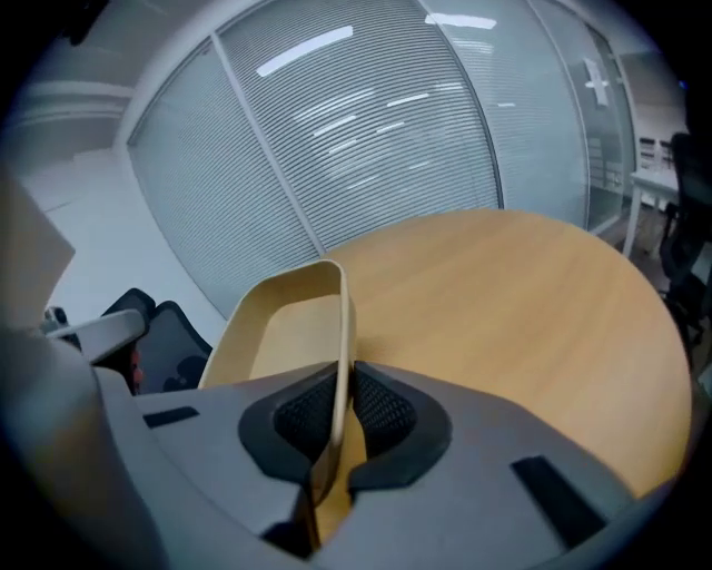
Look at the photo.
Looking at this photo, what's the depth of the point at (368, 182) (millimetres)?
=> 744 millimetres, roughly.
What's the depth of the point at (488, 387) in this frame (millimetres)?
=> Approximately 124 millimetres.
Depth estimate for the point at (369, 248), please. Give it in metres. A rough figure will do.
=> 0.58 metres from the camera.
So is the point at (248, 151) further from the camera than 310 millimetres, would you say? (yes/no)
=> yes
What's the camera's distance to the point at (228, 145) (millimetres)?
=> I'd estimate 619 millimetres.
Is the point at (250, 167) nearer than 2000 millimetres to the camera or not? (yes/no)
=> yes
